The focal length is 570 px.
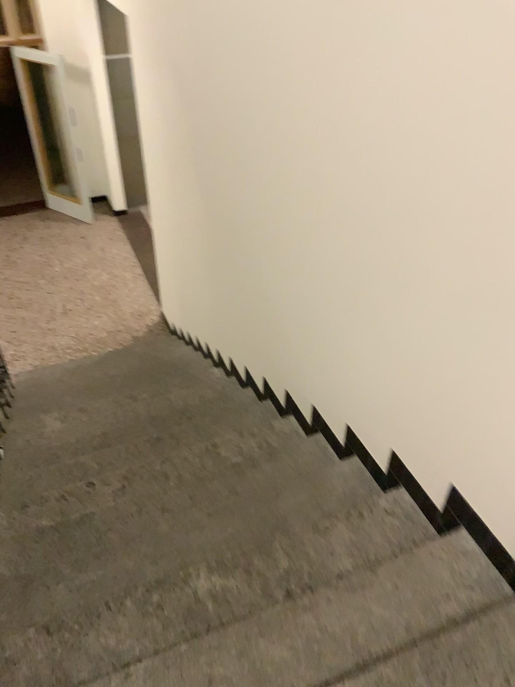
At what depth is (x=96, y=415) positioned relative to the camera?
3.71 m

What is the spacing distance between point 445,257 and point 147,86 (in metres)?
3.35

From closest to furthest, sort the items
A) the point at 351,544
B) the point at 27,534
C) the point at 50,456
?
the point at 351,544 < the point at 27,534 < the point at 50,456

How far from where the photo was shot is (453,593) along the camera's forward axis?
5.45ft

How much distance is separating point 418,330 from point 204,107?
2.01 m

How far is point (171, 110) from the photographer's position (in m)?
3.81

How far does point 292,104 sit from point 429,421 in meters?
1.31

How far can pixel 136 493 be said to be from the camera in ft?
8.39

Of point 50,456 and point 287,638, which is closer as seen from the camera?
point 287,638

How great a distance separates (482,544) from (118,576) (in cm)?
121

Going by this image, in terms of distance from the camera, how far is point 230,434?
3053 millimetres

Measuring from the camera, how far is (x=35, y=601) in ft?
6.42

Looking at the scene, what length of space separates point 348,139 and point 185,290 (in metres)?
2.88

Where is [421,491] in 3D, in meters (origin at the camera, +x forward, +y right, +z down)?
(2.02, 0.58, 0.55)

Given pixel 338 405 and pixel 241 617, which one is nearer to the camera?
pixel 241 617

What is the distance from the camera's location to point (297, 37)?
2.08 meters

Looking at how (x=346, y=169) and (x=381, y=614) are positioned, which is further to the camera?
(x=346, y=169)

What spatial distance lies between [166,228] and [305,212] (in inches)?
104

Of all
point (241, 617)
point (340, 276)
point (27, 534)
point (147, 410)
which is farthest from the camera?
point (147, 410)

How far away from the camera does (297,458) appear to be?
264 centimetres

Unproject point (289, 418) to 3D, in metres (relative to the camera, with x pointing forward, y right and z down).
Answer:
(3.03, 0.18, 0.44)

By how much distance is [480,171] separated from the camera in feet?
4.64

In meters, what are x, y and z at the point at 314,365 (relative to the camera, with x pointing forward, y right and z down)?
(2.65, 0.27, 0.13)
